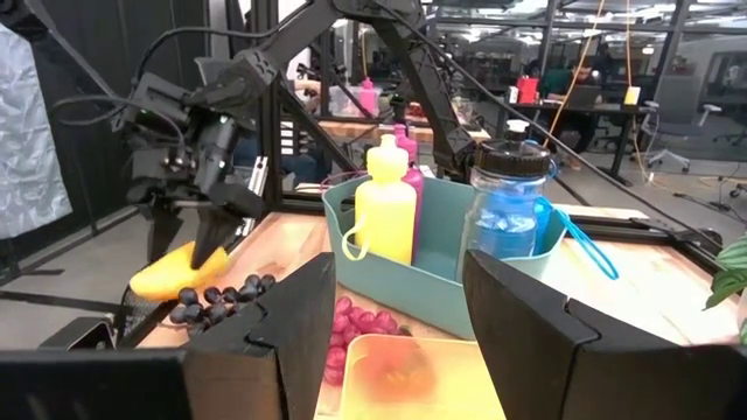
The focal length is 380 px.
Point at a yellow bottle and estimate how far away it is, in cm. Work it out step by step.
Position in the image: (382, 229)
Opposite edges: (376, 253), (387, 135)
Size in the image = sqrt((387 - 376)^2 + (253 - 135)^2) = 119 px
Physical size ≈ 13.8 cm
Depth = focal length * physical size / size in the image = 380 * 13.8 / 119 = 44.1 cm
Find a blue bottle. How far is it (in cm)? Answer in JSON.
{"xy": [511, 162], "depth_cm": 33.0}
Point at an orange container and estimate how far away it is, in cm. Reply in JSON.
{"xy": [416, 378], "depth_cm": 31.9}
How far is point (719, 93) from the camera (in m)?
4.089
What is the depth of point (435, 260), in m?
0.550
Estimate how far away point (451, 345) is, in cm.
30.8
